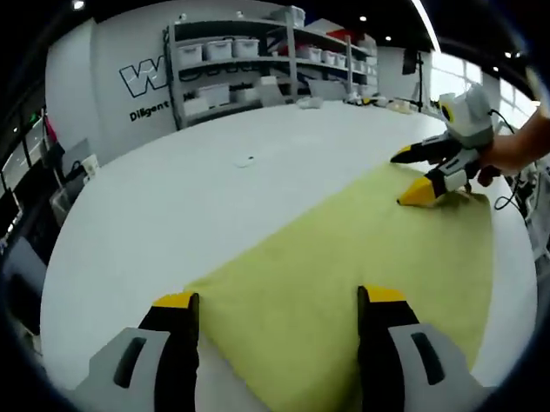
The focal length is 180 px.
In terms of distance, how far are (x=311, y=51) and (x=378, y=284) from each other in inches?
122.41

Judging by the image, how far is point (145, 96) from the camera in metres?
1.53

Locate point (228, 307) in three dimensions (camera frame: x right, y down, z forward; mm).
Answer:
(-33, 72, 115)

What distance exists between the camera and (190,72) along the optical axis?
1.63 metres

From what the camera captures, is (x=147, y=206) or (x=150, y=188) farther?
(x=150, y=188)

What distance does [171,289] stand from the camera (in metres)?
0.13

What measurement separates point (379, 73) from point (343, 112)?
15.308ft

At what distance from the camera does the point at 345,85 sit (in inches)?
114.28

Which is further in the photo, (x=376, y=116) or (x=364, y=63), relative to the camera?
(x=364, y=63)

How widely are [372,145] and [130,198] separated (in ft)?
1.67

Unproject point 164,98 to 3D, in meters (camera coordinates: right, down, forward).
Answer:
(-1.383, -1.329, 1.704)

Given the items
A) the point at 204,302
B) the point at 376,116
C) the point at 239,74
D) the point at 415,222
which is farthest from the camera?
the point at 239,74

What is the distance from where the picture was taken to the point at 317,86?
1193 mm

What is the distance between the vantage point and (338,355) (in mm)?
80

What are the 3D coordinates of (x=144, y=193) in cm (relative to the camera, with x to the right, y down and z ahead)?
(-23.5, -2.2, 27.1)

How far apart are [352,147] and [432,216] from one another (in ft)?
0.77

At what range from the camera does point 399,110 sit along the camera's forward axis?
36.83 inches

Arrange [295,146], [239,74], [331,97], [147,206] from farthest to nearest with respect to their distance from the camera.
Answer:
1. [239,74]
2. [331,97]
3. [295,146]
4. [147,206]

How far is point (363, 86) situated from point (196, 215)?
178.85 inches

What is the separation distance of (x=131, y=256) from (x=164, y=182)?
17.5 cm

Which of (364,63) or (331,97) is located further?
(364,63)

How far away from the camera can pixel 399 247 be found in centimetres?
14.2

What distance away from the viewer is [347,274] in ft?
0.42
